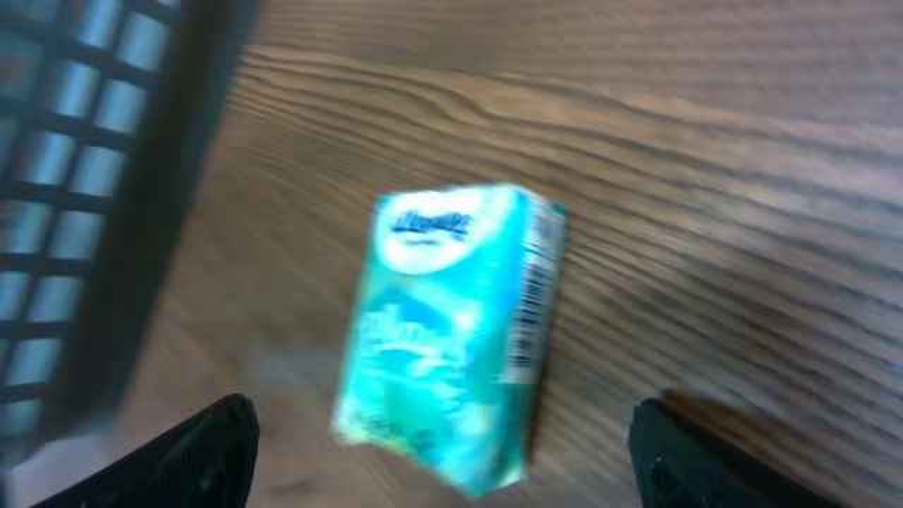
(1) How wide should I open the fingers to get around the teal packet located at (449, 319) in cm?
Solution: Approximately 5.3 centimeters.
